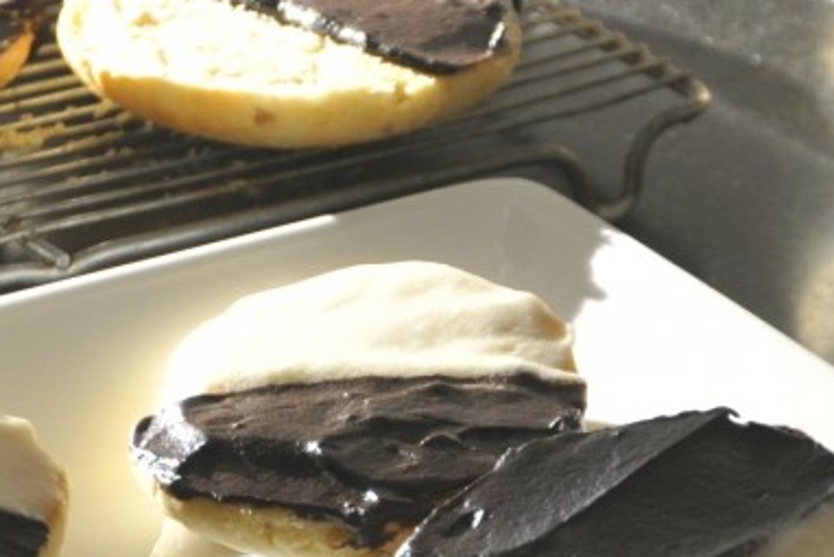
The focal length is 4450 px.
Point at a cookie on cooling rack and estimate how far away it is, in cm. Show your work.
Position in the image: (298, 38)
Opposite edges: (62, 46), (520, 29)
Apparent size = √((520 - 62)² + (46 - 29)²) = 458 px
Physical size ≈ 7.8 cm
Distance = focal length · physical size / apparent size = 4450 · 7.8 / 458 = 75.8 cm
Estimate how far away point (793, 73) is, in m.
0.822
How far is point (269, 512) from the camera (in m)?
0.615
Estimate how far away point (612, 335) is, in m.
0.682
